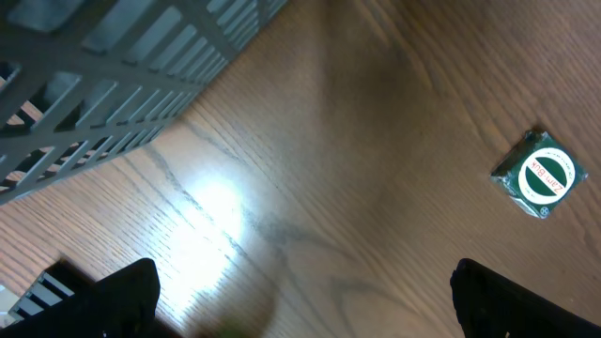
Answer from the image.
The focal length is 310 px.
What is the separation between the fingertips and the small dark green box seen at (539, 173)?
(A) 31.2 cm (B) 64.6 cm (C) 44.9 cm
(A) 31.2 cm
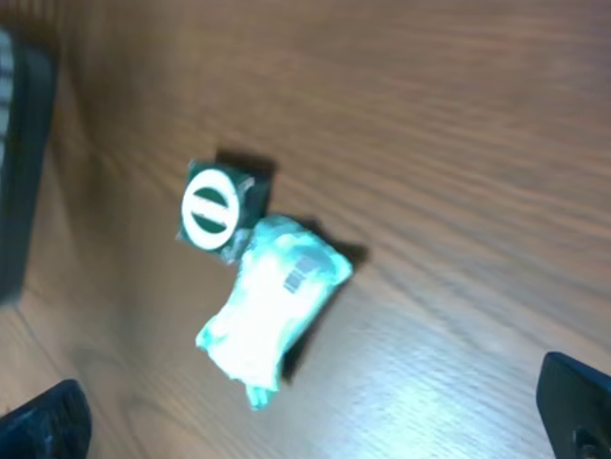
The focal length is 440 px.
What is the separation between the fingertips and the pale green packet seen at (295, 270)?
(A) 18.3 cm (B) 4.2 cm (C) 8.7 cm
(A) 18.3 cm
